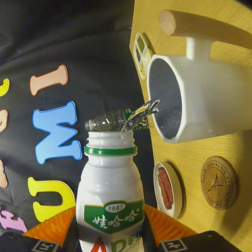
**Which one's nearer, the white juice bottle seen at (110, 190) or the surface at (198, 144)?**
The white juice bottle seen at (110, 190)

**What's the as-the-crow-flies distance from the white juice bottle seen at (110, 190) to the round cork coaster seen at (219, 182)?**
~19.2 centimeters

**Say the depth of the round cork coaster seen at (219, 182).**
~18.6 centimeters

